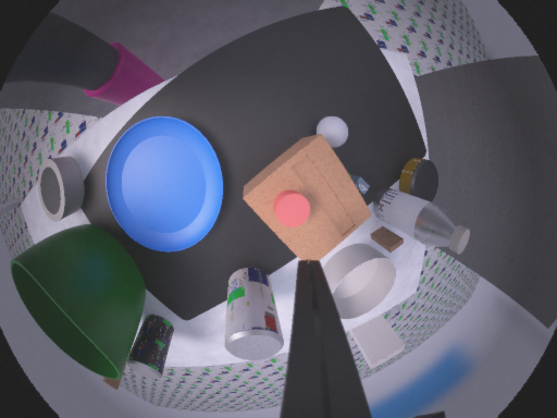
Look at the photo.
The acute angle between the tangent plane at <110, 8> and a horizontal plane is 90 deg.
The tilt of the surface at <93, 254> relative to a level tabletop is 85 deg.
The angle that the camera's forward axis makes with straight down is 19 deg.
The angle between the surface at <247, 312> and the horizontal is 90 deg.
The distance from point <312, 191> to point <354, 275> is 21.8 cm.
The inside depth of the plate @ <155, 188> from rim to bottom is 1.2 cm.
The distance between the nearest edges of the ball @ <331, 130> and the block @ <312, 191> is 1.1 cm.
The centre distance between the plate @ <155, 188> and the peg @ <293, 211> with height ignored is 15.9 cm.
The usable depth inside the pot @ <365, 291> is 5.3 cm.
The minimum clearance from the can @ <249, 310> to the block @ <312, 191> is 6.4 cm.
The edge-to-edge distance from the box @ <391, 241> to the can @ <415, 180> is 5.9 cm.
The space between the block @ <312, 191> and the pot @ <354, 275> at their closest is 6.2 cm.
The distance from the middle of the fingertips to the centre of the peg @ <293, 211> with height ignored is 2.0 cm.
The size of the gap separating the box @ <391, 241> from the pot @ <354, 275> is 1.0 cm.
